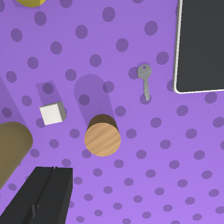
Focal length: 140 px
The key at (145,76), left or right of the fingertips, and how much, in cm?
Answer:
9.9 cm to the right
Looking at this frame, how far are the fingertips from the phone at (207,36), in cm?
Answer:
Around 23.5 cm
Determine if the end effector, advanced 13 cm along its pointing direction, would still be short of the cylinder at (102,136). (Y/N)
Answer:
N
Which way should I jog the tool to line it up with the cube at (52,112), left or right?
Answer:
Left
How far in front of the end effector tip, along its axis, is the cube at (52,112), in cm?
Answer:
Around 10.0 cm
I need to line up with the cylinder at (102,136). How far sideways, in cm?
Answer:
3.9 cm to the right
